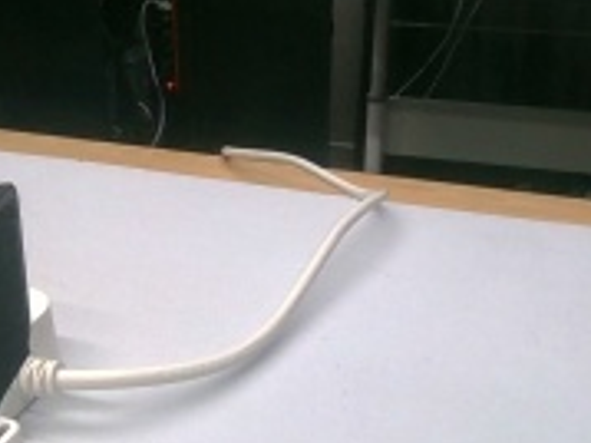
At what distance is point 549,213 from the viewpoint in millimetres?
493

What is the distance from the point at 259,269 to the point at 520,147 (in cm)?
165.1

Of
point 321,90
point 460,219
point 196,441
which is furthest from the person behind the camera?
point 321,90

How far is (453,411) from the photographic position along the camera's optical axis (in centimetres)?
27.9

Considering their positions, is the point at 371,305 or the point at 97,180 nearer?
the point at 371,305

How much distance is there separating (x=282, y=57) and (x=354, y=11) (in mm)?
293

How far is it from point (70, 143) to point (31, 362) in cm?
39.6

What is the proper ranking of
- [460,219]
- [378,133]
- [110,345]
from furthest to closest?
1. [378,133]
2. [460,219]
3. [110,345]

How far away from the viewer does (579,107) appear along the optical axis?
79.63 inches

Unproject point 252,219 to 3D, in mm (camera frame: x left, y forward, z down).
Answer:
(27, 434, -1)

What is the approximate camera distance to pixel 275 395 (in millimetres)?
283

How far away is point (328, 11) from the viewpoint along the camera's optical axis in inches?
79.67

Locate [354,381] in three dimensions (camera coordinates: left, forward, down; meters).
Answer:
(-0.023, 0.293, 0.063)

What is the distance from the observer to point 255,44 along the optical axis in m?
2.158

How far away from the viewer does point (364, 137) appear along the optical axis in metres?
2.061

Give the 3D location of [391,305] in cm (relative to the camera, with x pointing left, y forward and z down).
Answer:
(-4.5, 34.7, 3.9)

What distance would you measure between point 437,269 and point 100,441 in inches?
7.87

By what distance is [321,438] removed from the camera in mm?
263

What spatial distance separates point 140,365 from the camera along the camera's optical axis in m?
0.298

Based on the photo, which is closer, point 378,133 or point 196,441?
point 196,441

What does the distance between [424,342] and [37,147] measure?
1.338ft

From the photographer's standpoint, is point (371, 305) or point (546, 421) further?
point (371, 305)

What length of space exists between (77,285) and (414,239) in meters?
0.188
